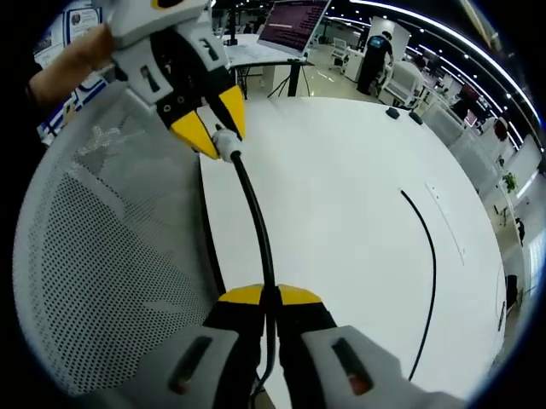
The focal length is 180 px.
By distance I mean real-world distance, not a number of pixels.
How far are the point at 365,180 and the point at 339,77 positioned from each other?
12.684ft

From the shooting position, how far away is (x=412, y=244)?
28.3 cm

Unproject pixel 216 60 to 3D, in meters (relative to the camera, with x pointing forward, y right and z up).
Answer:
(0.105, -0.046, 0.118)

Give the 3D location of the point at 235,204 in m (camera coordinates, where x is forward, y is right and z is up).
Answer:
(0.294, -0.062, 0.003)

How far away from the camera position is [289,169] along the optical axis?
34.7 cm

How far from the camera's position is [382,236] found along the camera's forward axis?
288mm

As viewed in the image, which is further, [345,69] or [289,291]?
[345,69]

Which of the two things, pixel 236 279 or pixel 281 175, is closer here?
pixel 236 279

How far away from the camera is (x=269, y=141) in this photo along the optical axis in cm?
38.5

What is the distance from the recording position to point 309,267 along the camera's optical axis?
0.250 m

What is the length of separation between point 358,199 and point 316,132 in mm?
211

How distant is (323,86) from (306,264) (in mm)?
3024

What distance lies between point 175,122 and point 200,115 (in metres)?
0.401

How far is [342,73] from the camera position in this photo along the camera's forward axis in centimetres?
297.8

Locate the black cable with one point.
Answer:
(255,212)

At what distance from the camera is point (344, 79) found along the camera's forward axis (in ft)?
9.205

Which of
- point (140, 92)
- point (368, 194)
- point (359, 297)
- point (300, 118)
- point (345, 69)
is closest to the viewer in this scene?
point (140, 92)

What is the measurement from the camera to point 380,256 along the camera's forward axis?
0.267 meters
